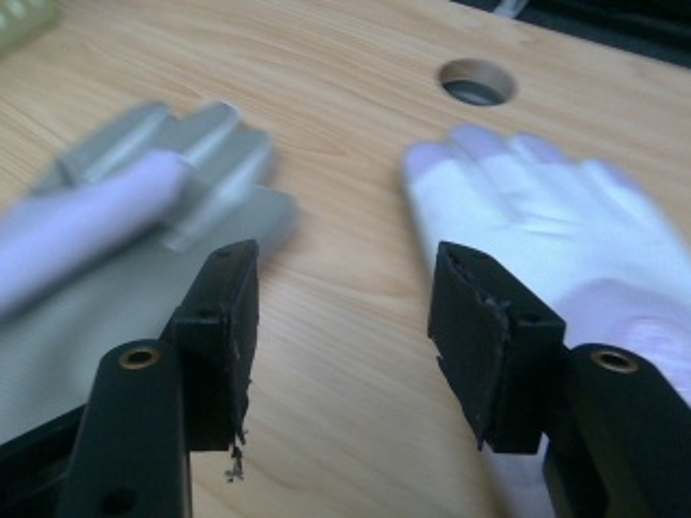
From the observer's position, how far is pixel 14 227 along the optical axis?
6.34 inches

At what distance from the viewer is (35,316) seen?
158 millimetres

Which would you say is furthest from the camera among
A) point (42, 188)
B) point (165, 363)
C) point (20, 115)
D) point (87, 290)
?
point (20, 115)

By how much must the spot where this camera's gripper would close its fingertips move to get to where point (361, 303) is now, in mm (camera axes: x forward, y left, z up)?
(96, -9, -13)

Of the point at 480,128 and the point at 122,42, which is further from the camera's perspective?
the point at 122,42

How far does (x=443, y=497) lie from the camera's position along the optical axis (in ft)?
0.552

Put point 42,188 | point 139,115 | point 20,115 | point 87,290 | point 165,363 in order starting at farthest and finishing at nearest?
point 20,115 → point 139,115 → point 42,188 → point 87,290 → point 165,363

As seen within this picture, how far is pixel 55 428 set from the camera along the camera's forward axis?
0.193 ft

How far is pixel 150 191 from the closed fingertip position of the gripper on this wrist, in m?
0.091

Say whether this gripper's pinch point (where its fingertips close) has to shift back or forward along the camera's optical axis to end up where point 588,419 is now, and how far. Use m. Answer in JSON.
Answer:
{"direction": "back", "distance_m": 0.048}

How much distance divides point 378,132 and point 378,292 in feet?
0.349

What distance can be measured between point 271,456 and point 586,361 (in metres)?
0.130

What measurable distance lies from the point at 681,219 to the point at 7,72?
15.70 inches

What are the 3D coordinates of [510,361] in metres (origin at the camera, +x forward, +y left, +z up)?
(0.076, -0.026, -0.016)

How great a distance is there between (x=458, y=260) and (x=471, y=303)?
0.013 metres

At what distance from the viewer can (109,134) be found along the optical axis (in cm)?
21.8

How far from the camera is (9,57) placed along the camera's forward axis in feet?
0.941

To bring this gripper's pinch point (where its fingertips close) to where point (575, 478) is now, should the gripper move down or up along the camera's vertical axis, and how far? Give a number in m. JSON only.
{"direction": "down", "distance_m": 0.025}

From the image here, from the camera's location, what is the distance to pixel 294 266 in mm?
217

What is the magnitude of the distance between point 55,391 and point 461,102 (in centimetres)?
26.3

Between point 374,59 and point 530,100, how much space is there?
0.101 meters

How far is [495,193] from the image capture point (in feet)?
0.668

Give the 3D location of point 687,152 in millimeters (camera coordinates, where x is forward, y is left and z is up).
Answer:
(284, -193, 61)

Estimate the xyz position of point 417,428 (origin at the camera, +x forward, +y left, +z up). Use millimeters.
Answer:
(181, -27, -64)

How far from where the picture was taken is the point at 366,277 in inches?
8.53

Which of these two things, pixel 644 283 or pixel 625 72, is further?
pixel 625 72
